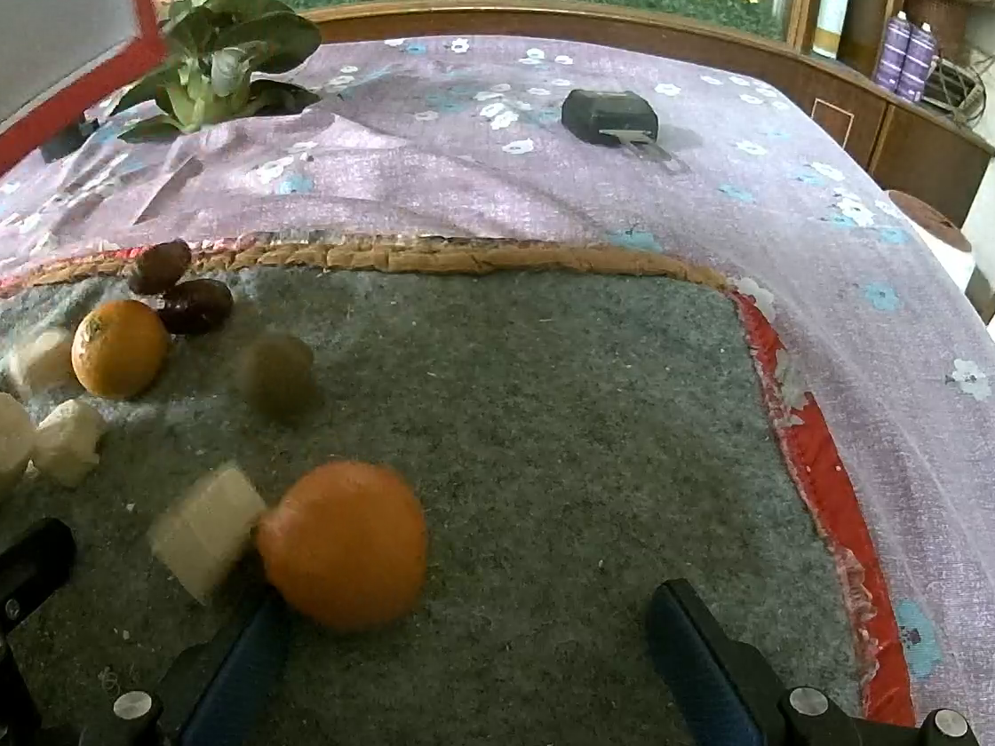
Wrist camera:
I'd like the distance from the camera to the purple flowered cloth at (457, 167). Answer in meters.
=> 0.225
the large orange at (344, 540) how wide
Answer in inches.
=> 1.3
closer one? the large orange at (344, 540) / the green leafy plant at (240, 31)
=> large orange
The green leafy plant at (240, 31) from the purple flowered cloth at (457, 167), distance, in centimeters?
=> 21.8
